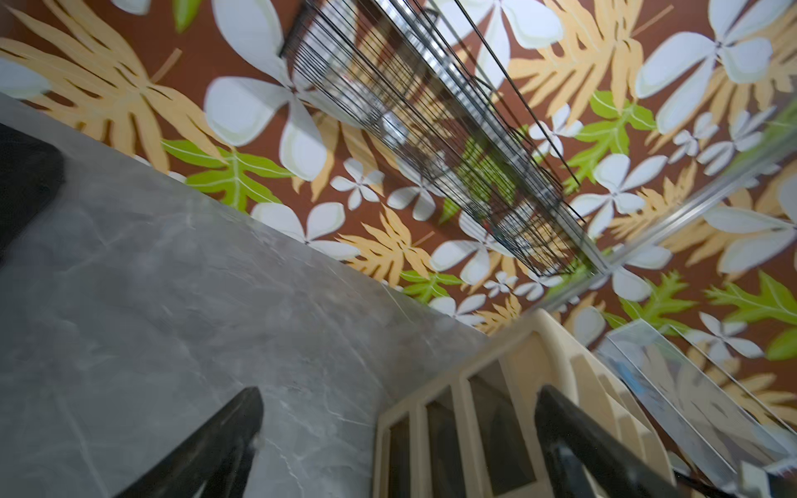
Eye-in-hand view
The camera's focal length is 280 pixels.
> Is the gripper more to the left than the beige plastic organiser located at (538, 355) is?
yes
> camera to the beige plastic organiser distance pls
approx. 278 millimetres
